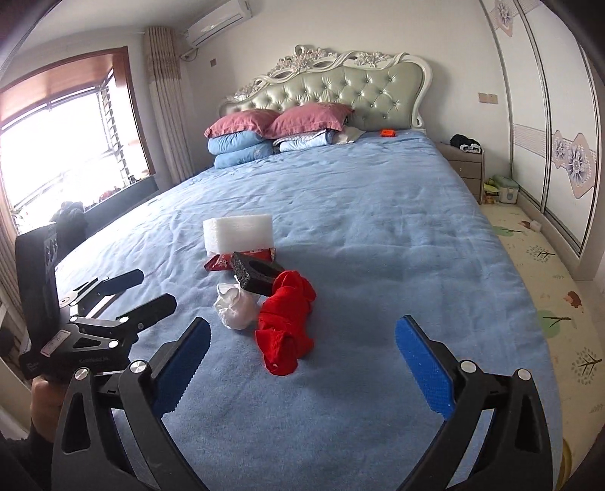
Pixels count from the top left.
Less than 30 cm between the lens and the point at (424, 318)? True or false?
true

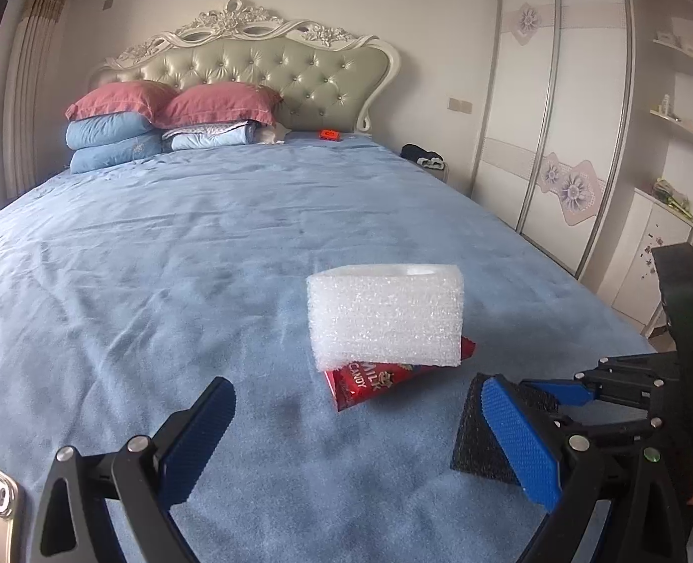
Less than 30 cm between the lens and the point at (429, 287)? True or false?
true

